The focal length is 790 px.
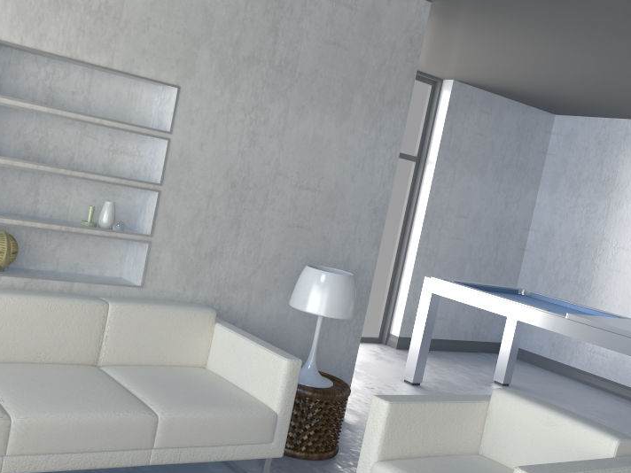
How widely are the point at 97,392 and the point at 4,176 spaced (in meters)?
1.14

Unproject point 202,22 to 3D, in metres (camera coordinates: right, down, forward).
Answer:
(-0.54, -1.02, 3.72)

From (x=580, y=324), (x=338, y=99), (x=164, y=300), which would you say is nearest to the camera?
(x=164, y=300)

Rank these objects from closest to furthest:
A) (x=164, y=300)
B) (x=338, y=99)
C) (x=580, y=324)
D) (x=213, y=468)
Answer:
(x=213, y=468), (x=164, y=300), (x=338, y=99), (x=580, y=324)

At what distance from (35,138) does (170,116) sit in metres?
0.64

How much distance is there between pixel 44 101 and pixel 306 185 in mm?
1442

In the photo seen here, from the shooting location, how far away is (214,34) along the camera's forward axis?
3.77 m

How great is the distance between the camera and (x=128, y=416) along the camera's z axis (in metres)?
2.90

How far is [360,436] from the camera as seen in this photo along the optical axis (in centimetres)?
446

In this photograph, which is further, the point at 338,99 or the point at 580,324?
the point at 580,324

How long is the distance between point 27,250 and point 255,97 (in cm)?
135

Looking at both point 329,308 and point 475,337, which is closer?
point 329,308

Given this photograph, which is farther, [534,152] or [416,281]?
[534,152]

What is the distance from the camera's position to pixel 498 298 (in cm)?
546

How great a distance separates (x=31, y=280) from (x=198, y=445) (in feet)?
3.50

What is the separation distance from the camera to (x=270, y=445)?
336 cm

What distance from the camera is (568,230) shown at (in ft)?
25.8

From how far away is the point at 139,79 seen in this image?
12.2ft

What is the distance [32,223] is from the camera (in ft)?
11.1

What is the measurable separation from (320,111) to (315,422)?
5.35 feet

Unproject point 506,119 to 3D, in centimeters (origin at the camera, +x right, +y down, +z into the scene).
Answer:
(183, -113, 768)

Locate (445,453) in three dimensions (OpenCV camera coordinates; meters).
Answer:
(0.52, 0.88, 3.23)

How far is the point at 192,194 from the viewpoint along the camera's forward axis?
12.6 feet
